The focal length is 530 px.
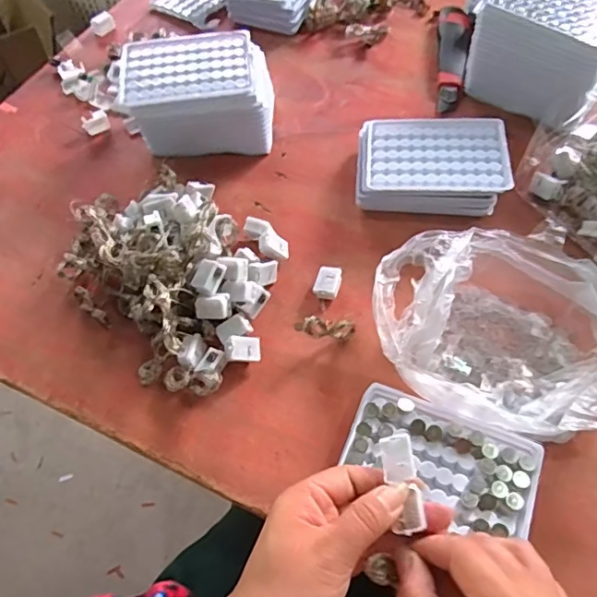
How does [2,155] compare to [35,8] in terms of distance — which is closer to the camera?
[2,155]

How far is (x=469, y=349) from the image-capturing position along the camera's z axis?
0.432 metres

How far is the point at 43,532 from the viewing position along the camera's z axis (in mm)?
868

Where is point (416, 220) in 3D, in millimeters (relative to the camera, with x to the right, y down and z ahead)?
(115, -76, 513)

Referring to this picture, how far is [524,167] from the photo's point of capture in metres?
0.526

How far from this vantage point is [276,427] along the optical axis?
405 mm

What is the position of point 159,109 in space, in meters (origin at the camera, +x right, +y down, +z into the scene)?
(-0.134, -0.182, 0.521)

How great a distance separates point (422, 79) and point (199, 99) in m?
0.265

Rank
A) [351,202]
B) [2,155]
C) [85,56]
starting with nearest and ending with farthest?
[351,202], [2,155], [85,56]

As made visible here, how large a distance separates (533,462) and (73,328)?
38.1 cm

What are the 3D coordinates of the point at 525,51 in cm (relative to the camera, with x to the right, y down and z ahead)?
(22.5, -24.4, 52.5)

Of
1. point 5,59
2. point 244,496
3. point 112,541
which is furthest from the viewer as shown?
point 5,59

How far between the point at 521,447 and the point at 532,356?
3.53 inches

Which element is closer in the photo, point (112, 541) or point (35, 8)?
point (112, 541)

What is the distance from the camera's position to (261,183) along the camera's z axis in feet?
1.771

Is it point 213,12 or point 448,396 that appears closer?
point 448,396

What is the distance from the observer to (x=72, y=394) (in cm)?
42.8

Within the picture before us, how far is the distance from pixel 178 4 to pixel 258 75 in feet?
0.774

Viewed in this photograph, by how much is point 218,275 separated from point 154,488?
60.7 centimetres

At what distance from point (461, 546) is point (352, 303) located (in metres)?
0.231

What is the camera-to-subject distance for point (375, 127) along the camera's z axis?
52.7 cm

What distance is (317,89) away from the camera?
0.622 m

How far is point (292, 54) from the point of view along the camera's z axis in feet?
2.151
